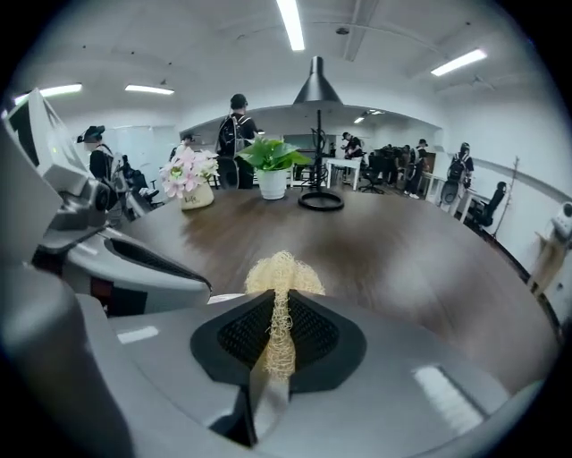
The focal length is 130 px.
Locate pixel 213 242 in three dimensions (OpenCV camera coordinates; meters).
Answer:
(-0.132, 0.029, 0.234)

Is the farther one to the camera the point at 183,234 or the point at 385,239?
the point at 183,234

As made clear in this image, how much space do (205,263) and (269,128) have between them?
15.215 ft

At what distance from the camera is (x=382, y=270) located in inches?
6.31

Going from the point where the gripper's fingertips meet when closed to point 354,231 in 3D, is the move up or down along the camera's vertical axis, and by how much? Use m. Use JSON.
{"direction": "up", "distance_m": 0.045}

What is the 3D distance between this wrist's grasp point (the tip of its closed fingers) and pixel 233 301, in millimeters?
37

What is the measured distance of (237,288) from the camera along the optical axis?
0.150 m

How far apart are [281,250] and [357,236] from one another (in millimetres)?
147

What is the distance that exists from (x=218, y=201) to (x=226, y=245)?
0.284 m

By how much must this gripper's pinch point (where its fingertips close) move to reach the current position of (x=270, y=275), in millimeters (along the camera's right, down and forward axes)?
(-5, -10, 8)

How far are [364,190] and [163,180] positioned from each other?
3.608 m

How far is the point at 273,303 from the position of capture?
0.329 feet

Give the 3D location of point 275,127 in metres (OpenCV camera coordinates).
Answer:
(-0.259, -3.047, 3.600)

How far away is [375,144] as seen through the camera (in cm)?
326.7

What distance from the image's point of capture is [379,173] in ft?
8.324

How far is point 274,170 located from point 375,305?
38.1 centimetres

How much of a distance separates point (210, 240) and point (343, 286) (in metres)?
0.238

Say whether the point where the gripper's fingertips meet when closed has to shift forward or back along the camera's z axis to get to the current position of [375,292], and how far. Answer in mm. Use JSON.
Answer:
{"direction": "forward", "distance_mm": 26}

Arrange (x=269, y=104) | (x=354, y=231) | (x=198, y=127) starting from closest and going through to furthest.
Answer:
(x=354, y=231) < (x=269, y=104) < (x=198, y=127)

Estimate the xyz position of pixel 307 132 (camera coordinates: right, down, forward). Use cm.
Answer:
(72.4, -287.7, 362.4)

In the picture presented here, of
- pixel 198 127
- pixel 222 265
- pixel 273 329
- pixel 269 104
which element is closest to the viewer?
pixel 273 329

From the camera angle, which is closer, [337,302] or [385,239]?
[337,302]

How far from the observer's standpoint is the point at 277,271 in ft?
0.369

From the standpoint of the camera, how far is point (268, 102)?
2.690 m

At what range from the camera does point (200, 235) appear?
0.842 feet

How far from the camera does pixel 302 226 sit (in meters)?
0.276

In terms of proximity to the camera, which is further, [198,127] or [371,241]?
[198,127]
